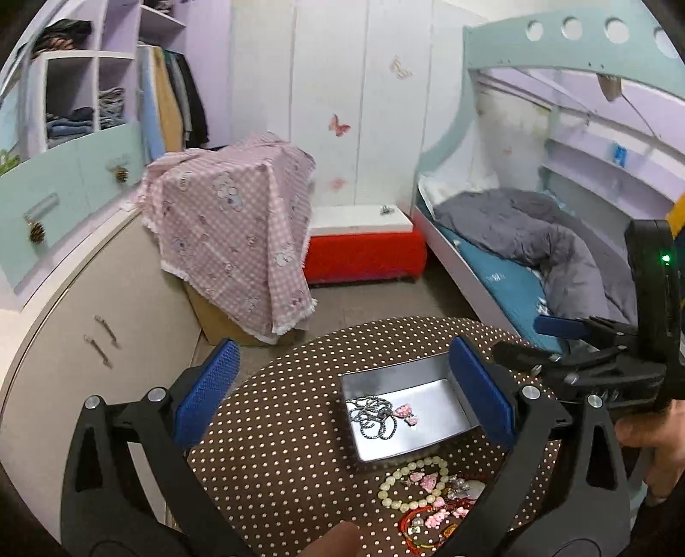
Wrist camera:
What's the z-distance of the grey metal tray near column 456, row 418 from the camera? Report lengths in centimetres.

24.8 centimetres.

Please report the distance between the lens and the pink-covered box near column 231, row 223. Report lengths in centimetres.

80.3 centimetres.

Please report the distance between the lens and the round brown polka-dot table near column 278, row 450. Report lengths in centimetres.

22.1 centimetres.

Depth to the bed near column 535, row 257, please. Report lengths in centimetres.

95.3 centimetres.

Find the distance between the point at column 304, row 196 and the camera. Report lengths in centimetres.

125.6 centimetres.

From this vantage point, how far off is the point at column 340, row 114? Report lengths in centimetres.

129.4 centimetres.

For the log: distance between the pink-covered box near column 231, row 223 and the round brown polka-dot table near column 278, row 450? Report lengths in centimetres.

73.2 centimetres.

